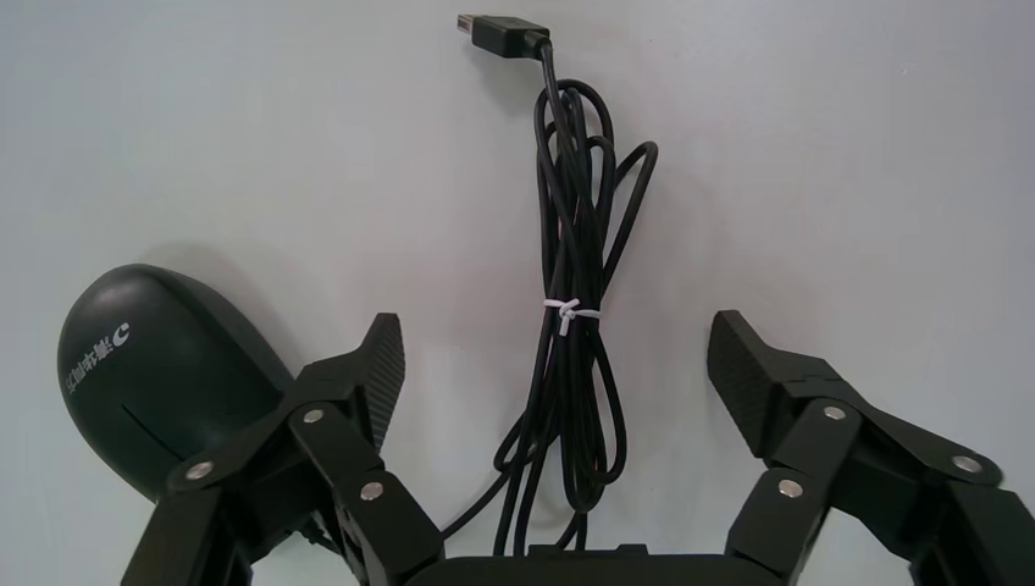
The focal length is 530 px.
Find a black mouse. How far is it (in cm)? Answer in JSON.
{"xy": [147, 366], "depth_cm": 17.5}
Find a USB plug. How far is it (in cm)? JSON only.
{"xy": [501, 36], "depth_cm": 15.2}
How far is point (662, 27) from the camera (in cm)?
16.0
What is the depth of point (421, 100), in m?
0.177
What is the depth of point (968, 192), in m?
0.145
